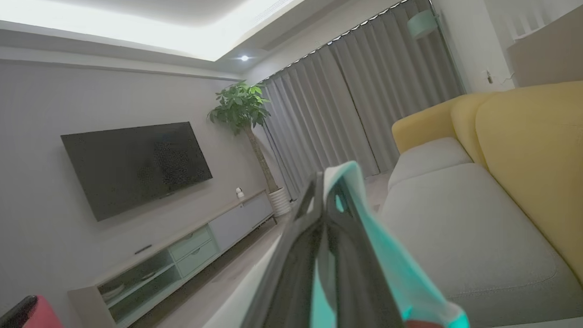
<question>Please work out how wide the wall-mounted TV at [137, 165] is. Give it in feet. Answer in JSON.</question>
<answer>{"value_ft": 2.4}</answer>
<question>What is the true length of the wall-mounted TV at [137, 165], not its size in pixels (feet)? Answer in JSON.</question>
<answer>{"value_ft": 4.0}</answer>
<question>Which one is closer to the lens, the potted plant at [238, 105] or the low cabinet at [196, 255], in this image? Answer in JSON.</question>
<answer>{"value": "low cabinet"}</answer>
<question>Compute the depth of the wall-mounted TV at [137, 165] in camera coordinates. Give it in feet. Answer in JSON.</question>
<answer>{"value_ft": 7.9}</answer>
